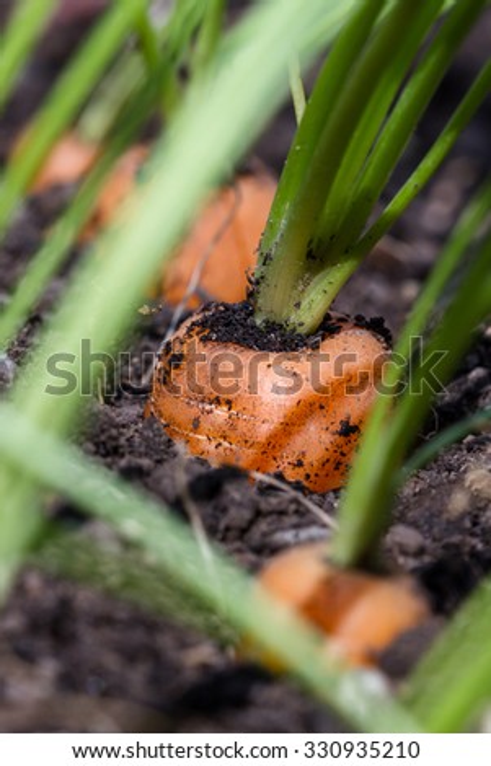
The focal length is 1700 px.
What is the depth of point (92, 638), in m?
0.24
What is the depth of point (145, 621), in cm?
24.5
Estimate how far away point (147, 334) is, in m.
0.36
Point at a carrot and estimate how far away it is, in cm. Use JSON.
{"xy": [271, 400], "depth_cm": 29.2}
